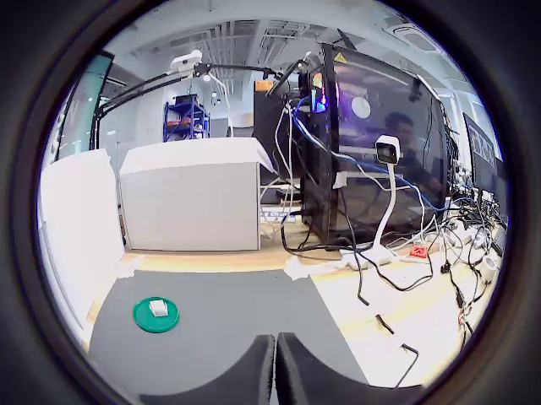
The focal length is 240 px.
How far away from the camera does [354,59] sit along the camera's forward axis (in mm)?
386

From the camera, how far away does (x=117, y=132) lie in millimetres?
2868

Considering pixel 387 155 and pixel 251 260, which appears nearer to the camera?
pixel 387 155

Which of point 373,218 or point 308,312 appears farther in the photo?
point 373,218

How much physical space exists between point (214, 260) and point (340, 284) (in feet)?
0.841

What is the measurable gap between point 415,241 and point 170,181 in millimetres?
611

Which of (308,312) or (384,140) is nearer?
(308,312)

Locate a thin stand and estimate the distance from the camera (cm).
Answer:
(387, 152), 40.4 cm

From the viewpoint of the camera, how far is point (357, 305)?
0.320 meters

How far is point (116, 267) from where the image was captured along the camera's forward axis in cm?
39.4

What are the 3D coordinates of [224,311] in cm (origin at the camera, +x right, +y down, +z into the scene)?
(-7.2, 15.2, 31.7)

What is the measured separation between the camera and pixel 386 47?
2158 mm

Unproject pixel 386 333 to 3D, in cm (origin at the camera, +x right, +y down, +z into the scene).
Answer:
(15.7, 17.3, 23.9)

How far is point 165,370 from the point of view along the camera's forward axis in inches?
6.72

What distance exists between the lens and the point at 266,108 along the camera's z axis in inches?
23.16

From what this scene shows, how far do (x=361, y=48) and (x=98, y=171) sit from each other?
3802 mm

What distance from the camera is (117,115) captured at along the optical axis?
8.924 ft

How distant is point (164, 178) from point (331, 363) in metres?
0.453

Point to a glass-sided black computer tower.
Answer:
(372,169)
